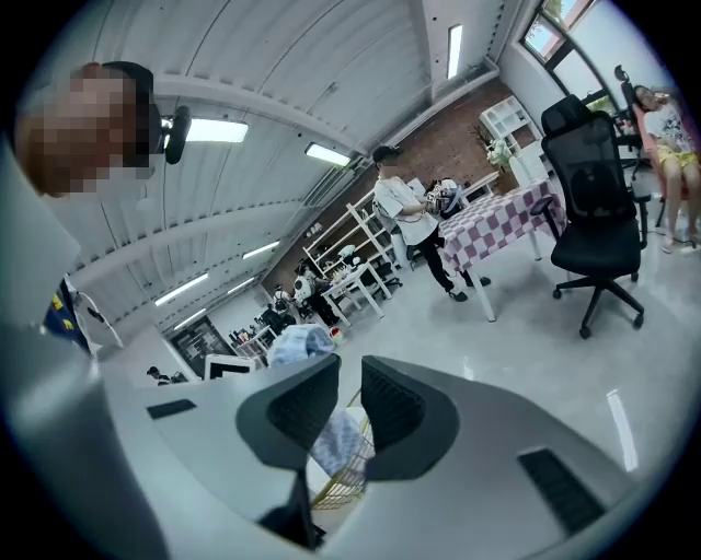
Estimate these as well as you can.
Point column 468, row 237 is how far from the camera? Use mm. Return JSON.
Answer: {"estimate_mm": 914}
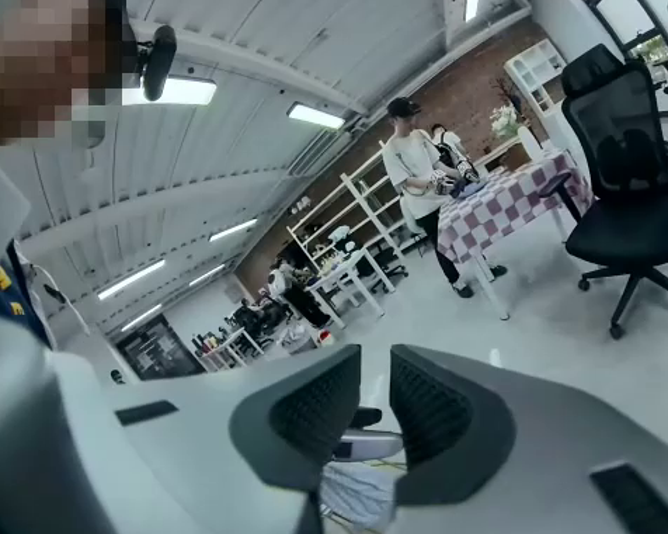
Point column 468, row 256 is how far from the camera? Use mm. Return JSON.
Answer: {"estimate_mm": 1058}
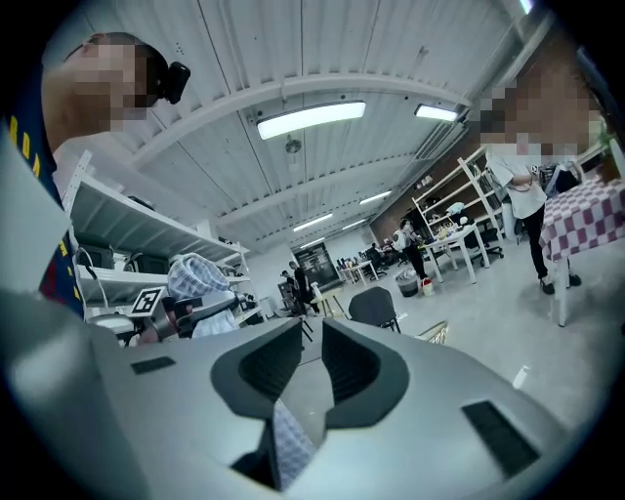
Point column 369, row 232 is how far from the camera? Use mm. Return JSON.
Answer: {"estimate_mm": 5831}
